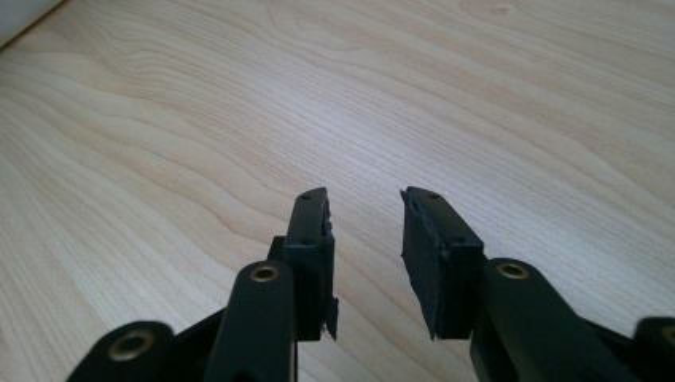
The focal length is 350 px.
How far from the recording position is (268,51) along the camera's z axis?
219 mm

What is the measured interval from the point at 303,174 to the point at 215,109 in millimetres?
74

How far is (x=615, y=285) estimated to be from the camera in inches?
5.28

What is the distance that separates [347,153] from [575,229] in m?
0.107

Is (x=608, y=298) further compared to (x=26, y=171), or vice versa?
(x=26, y=171)

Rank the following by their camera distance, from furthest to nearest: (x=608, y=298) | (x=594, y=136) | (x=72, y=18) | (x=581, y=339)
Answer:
(x=72, y=18) > (x=594, y=136) > (x=608, y=298) > (x=581, y=339)

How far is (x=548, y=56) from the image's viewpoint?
0.184 meters

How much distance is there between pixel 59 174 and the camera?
0.664 ft

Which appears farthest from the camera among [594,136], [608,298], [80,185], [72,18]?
[72,18]

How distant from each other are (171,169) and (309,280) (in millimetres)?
147

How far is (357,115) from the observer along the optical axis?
0.187 metres

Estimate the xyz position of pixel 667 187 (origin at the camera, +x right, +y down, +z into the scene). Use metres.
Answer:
(0.141, -0.002, 0.147)

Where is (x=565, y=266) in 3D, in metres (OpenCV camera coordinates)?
(0.093, 0.031, 0.140)

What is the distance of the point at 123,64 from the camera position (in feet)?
0.776

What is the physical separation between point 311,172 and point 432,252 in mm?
107

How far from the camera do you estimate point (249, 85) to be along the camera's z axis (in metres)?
0.209

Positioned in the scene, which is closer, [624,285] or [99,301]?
[624,285]

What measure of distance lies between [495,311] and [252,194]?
0.445 ft

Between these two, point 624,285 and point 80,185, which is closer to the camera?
point 624,285

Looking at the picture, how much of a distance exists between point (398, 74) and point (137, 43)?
187 millimetres

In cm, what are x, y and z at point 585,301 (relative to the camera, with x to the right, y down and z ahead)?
(9.6, 4.3, 13.3)

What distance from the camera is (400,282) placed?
5.78 inches

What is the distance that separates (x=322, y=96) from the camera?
0.196 meters
